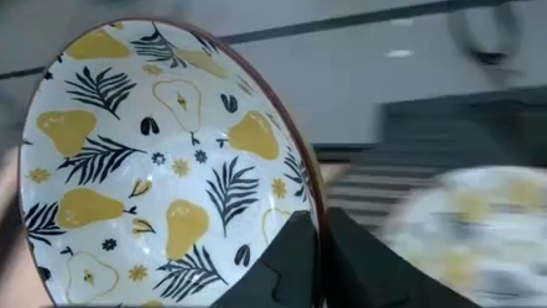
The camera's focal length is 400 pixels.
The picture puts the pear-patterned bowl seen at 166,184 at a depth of 16 cm.
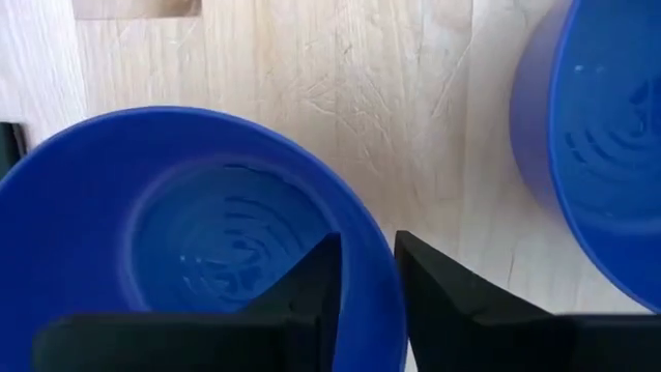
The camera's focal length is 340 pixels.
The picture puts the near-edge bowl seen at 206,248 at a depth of 13 cm.
